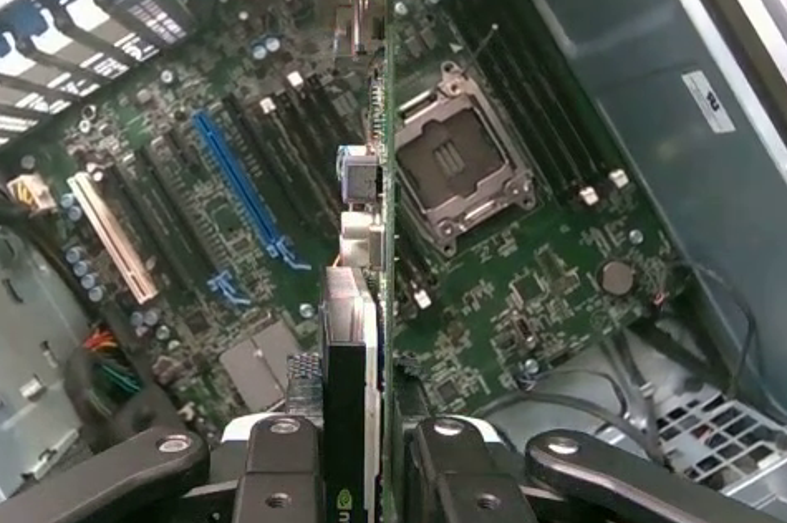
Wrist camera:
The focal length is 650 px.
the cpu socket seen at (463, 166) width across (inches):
2.8
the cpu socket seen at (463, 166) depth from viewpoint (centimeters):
39.2
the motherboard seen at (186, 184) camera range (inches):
15.6
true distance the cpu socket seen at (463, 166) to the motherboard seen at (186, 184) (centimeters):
16.7
